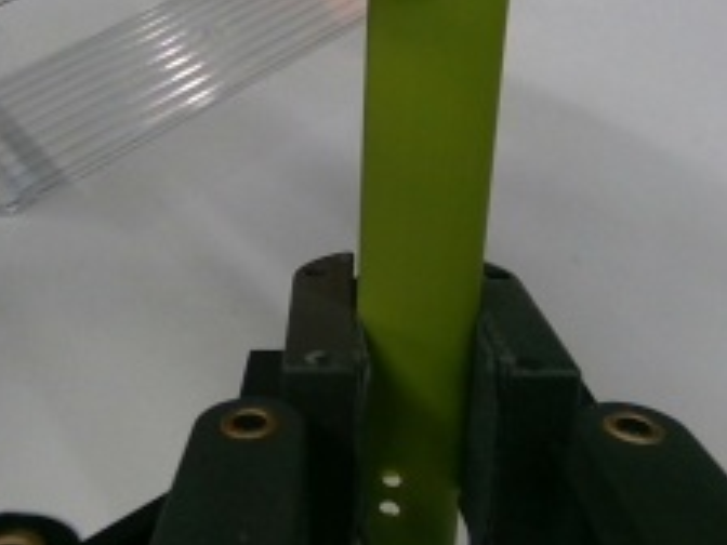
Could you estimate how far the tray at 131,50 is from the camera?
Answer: 0.326 m.
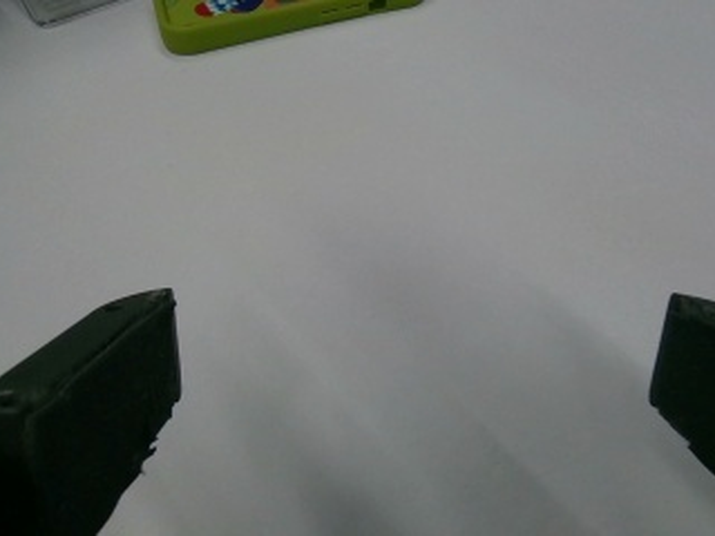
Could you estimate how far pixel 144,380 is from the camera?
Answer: 0.078 m.
